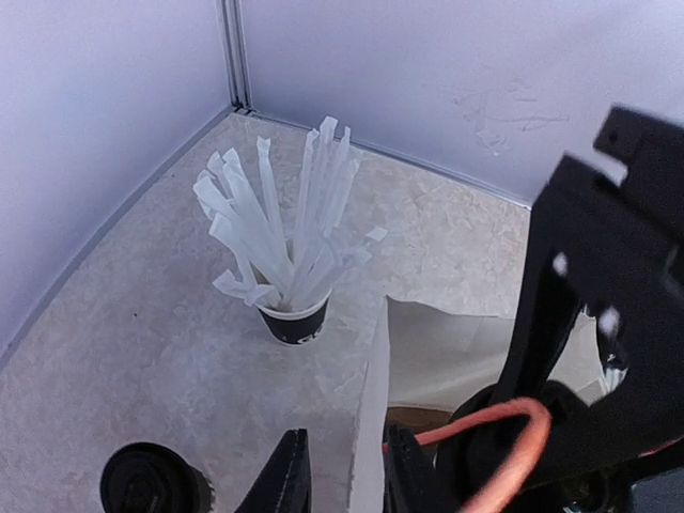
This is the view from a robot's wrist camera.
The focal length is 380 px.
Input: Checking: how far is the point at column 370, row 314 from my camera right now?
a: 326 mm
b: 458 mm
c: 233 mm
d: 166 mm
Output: b
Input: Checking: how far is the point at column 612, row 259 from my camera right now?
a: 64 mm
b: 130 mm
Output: a
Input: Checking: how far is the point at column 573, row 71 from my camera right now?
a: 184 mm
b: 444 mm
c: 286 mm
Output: b
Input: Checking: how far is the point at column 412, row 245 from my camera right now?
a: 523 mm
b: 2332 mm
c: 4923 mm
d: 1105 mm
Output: a
